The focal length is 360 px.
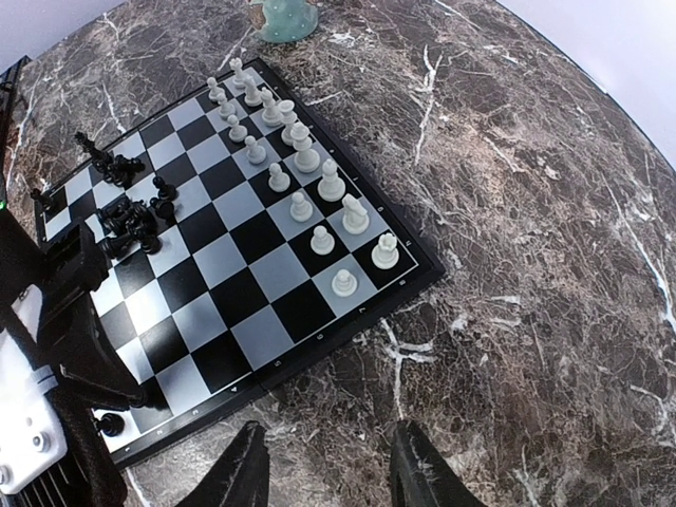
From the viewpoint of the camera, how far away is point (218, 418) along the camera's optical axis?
20.9 centimetres

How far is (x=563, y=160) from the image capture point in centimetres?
27.8

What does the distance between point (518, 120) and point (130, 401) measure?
0.392m

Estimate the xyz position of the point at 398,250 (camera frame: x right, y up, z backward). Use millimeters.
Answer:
(47, 2, -240)

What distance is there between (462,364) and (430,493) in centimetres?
17.9

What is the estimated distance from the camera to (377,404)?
0.720ft

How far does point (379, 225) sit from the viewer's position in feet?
0.813

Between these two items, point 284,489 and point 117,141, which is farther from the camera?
point 117,141

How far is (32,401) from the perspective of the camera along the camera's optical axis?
82 millimetres

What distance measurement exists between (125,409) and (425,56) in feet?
1.345

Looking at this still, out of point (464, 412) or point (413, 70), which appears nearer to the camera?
point (464, 412)

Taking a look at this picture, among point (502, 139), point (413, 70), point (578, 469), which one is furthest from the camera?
point (413, 70)

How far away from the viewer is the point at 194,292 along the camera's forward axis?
0.240m

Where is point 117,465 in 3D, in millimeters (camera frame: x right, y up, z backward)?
(-149, -149, -196)

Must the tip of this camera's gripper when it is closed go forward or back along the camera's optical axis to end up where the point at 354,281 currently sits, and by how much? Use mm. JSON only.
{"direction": "forward", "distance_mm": 135}

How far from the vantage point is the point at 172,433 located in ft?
0.671

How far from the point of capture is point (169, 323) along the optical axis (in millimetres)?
232

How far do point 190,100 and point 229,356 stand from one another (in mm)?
244

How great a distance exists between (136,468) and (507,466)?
262mm

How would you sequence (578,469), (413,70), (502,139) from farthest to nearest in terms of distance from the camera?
1. (413,70)
2. (502,139)
3. (578,469)

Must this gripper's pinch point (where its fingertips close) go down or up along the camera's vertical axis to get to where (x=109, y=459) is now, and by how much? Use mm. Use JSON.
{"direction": "down", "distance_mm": 18}

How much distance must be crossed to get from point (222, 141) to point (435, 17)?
30.5 cm

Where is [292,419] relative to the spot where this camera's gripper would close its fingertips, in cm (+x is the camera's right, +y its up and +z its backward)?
(-2.4, -5.6, -12.6)

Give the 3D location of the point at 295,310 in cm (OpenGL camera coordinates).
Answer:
(-2.1, -3.6, -23.1)

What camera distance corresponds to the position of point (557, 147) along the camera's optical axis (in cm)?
28.4

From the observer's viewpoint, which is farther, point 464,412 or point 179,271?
point 179,271

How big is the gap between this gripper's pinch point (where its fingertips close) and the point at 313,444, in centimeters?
13.9
